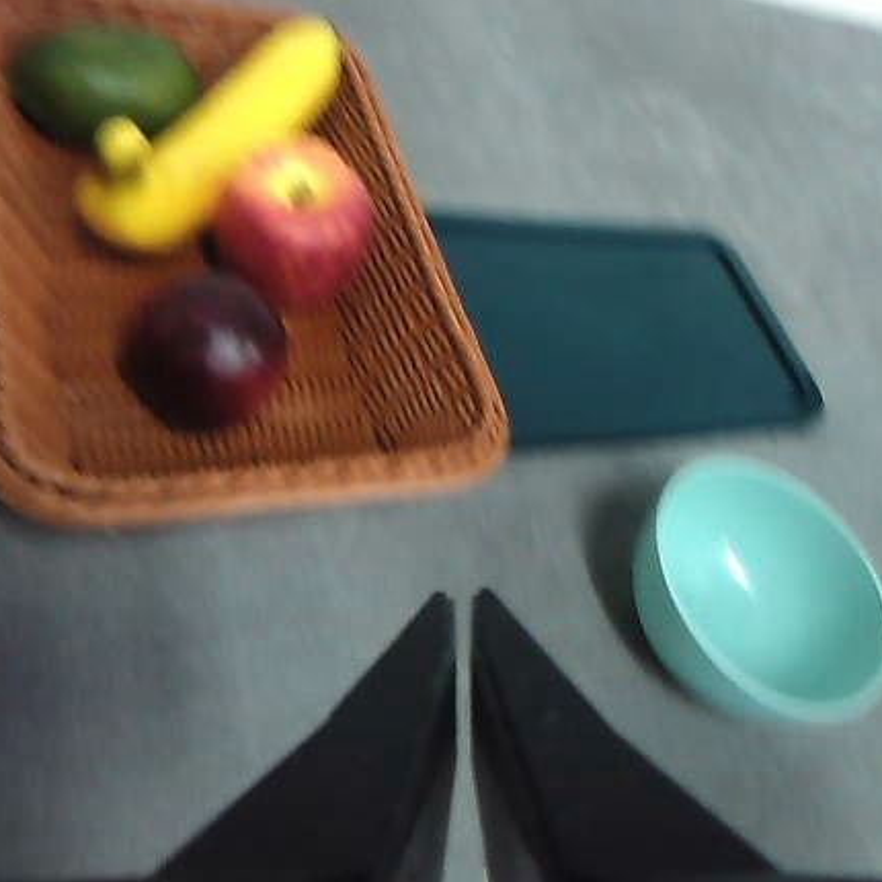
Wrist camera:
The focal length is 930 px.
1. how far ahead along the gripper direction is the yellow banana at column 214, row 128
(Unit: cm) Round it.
About 34 cm, forward only.
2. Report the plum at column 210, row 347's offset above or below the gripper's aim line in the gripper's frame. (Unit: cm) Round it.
In the gripper's own frame, the vertical correction needed to align with the plum at column 210, row 347 is 3 cm down.
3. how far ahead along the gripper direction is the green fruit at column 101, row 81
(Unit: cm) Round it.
About 34 cm, forward only.
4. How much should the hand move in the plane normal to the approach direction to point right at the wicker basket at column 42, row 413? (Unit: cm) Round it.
The alignment correction needed for the wicker basket at column 42, row 413 in the tool frame is 15 cm left and 5 cm down.
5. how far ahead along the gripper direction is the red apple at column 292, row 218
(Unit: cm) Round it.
About 29 cm, forward only.
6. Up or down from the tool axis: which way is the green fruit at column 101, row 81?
In the gripper's own frame, the vertical direction toward the green fruit at column 101, row 81 is up.
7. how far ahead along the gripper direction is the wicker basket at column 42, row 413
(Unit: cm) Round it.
About 21 cm, forward only.
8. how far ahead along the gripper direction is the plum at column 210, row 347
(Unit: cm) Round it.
About 23 cm, forward only.
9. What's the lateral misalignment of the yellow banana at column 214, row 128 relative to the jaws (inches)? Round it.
5 in left to line up with the yellow banana at column 214, row 128.
